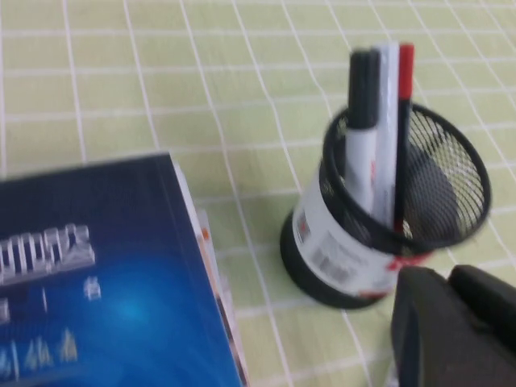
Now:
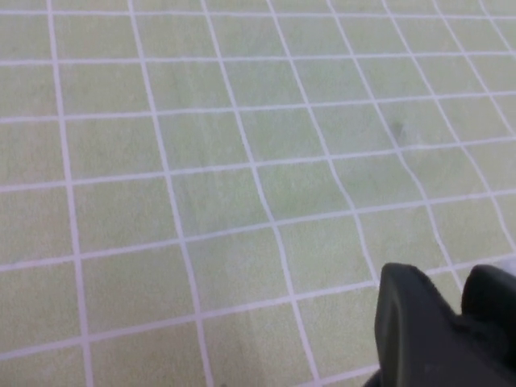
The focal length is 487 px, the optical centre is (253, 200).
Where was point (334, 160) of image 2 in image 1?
[314, 70]
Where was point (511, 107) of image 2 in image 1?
[446, 43]
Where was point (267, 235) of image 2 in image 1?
[267, 111]
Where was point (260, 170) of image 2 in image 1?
[263, 74]
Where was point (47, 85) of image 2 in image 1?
[121, 16]
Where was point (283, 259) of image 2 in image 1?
[278, 125]
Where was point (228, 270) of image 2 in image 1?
[242, 129]
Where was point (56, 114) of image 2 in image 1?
[128, 34]
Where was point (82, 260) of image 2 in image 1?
[151, 116]
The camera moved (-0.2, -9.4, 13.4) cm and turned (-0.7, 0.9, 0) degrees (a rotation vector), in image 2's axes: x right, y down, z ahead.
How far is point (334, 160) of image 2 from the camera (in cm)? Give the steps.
In image 1: (314, 70)
Lens distortion: small
Corrected for the turn = (314, 70) rotated by (0.7, -0.9, 0) degrees = (306, 64)
Shift in y = 64 - 160 = -96 px
Pixels from centre = 64 - 200 = -136 px
Depth = (focal length * move down - pixels from centre * move ahead) / shift = (487 * (-9.4) - (-136) * 13.4) / (-96) = (-4577.8 - (-1822.4)) / (-96) = -2755.4 / (-96) = 28.7 cm
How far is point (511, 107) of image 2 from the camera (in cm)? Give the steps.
In image 1: (446, 43)
Lens distortion: small
Corrected for the turn = (446, 43) rotated by (0.7, -0.9, 0) degrees = (438, 37)
Shift in x = 438 - 511 = -73 px
Pixels from centre = 438 - 253 = 185 px
Depth = (focal length * move right - pixels from centre * move ahead) / shift = (487 * (-0.2) - 185 * 13.4) / (-73) = (-97.4 - 2479) / (-73) = -2576.4 / (-73) = 35.3 cm
